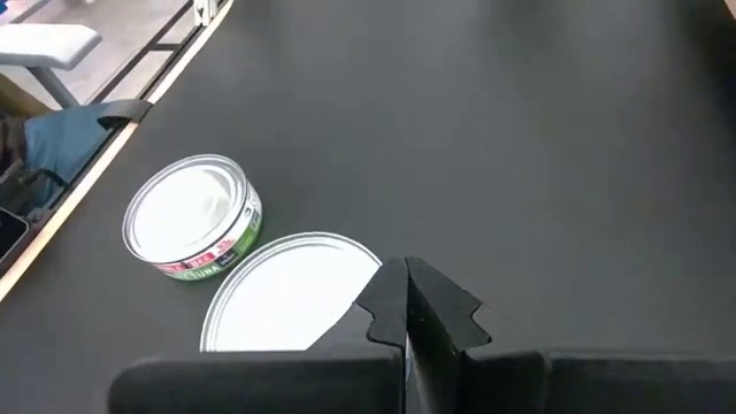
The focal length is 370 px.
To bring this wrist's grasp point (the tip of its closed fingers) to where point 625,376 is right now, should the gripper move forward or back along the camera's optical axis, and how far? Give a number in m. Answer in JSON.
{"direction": "back", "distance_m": 0.076}

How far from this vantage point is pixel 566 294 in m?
0.205

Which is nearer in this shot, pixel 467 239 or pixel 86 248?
pixel 467 239

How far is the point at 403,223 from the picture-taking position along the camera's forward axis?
0.248 metres

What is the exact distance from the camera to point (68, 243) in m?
0.290

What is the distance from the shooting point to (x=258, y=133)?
323 millimetres

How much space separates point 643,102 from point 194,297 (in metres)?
0.345

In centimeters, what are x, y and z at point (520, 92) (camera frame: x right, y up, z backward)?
(12.1, 9.4, -29.7)

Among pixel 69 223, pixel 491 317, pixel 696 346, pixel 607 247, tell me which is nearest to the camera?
pixel 491 317

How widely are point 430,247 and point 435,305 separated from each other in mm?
162

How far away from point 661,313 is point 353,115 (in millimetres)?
245

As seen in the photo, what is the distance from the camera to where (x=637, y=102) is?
0.271 m

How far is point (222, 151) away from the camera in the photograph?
0.318 metres

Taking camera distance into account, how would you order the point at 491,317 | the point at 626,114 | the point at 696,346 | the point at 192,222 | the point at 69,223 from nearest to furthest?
the point at 491,317, the point at 696,346, the point at 192,222, the point at 626,114, the point at 69,223

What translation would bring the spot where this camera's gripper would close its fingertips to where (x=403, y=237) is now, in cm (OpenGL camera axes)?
(1.1, 0.0, -13.2)

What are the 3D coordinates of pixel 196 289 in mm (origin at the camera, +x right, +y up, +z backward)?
(-116, -53, -246)

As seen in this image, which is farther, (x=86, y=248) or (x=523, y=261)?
(x=86, y=248)

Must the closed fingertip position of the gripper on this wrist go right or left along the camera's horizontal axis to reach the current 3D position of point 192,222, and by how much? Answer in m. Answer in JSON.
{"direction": "left", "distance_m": 0.124}

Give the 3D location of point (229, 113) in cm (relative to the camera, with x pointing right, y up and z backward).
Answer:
(-13.0, 8.9, -34.5)

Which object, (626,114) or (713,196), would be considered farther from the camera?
(626,114)

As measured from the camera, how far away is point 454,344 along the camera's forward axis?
61 mm

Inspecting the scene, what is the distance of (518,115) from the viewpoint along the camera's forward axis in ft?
0.931

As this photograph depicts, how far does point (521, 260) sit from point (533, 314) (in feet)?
0.107

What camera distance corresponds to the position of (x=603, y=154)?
251 millimetres

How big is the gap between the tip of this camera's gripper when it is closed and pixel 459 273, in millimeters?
122

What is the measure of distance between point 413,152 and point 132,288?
22.2 cm

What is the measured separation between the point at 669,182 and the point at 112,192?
41.5 centimetres
